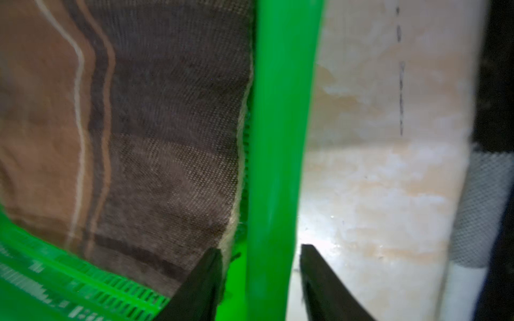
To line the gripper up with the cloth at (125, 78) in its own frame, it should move 9 centimeters to the left and 8 centimeters up.
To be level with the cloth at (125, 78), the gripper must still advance 7 centimeters.
